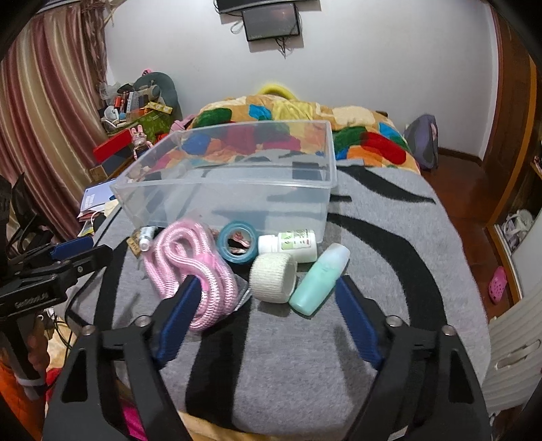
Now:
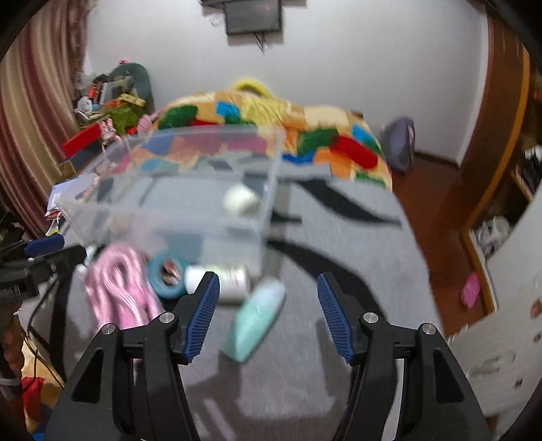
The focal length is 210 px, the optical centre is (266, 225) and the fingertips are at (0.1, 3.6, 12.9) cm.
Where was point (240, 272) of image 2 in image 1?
[310, 234]
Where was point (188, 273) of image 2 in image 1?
[260, 238]
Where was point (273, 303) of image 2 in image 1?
[340, 262]
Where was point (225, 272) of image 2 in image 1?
[297, 235]
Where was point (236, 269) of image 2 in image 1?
[307, 232]
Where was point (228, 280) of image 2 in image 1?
[300, 240]
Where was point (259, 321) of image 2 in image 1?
[327, 277]
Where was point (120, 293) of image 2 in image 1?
[188, 260]
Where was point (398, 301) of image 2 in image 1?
[441, 262]
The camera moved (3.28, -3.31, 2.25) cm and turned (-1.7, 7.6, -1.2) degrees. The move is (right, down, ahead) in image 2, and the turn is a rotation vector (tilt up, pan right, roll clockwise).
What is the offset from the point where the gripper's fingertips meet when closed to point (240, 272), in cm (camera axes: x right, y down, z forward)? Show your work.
Same point in image 1: (310, 234)
Lens distortion: small
With the camera's turn undone = (310, 234) rotated by (1.7, -7.6, 1.2) degrees = (281, 228)
Disparity in y = 228 - 272 = -44 px
Pixels from centre = 228 - 225 = 3 px
Depth = (focal length × move down - pixels from centre × move ahead) / disparity = (210 × (-3.31) - 3 × 2.25) / (-44) = (-695.1 - 6.75) / (-44) = -701.85 / (-44) = 16.0 cm
Right of the camera ≈ -2.1 cm
Down from the camera ≈ 3.7 cm
Offset = (right, down, depth) - fingertips = (-2.1, 3.7, 16.0) - (0.1, 3.6, 12.9) = (-2.2, 0.1, 3.1) cm
Between the fingers? no
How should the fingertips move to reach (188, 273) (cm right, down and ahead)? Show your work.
Same point in image 1: (260, 238)
Lens distortion: too large to triangulate
Estimated depth ≈ 15.8 cm
Right of the camera ≈ -6.3 cm
Down from the camera ≈ 3.9 cm
Offset = (right, down, depth) - fingertips = (-6.3, 3.9, 15.8) - (0.1, 3.6, 12.9) = (-6.4, 0.3, 2.9) cm
Between the fingers? no
